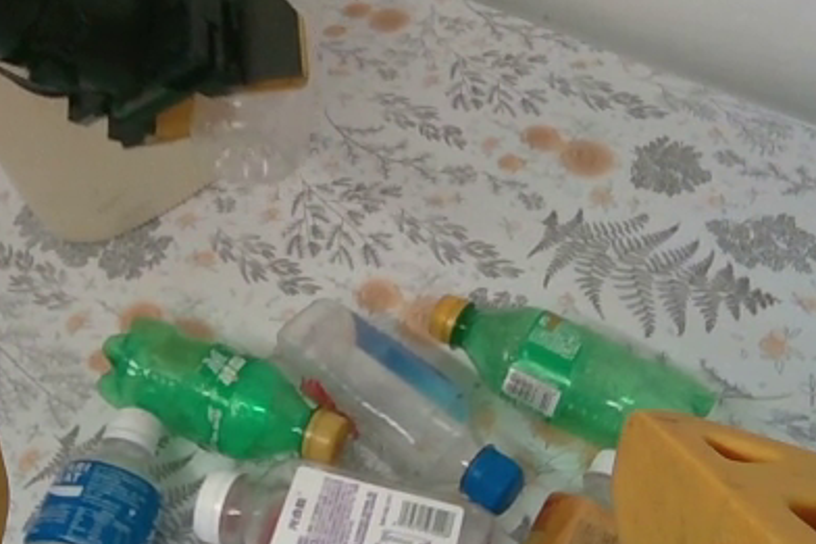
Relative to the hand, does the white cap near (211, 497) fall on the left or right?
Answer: Left.
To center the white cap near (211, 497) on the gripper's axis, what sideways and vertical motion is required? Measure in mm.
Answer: 52 mm left, 293 mm down.
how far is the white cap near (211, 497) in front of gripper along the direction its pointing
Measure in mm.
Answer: Around 251 mm.
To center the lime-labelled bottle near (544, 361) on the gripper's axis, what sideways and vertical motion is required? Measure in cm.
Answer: 13.3 cm right, 23.2 cm down.
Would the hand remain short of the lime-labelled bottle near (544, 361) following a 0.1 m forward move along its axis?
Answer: Yes.
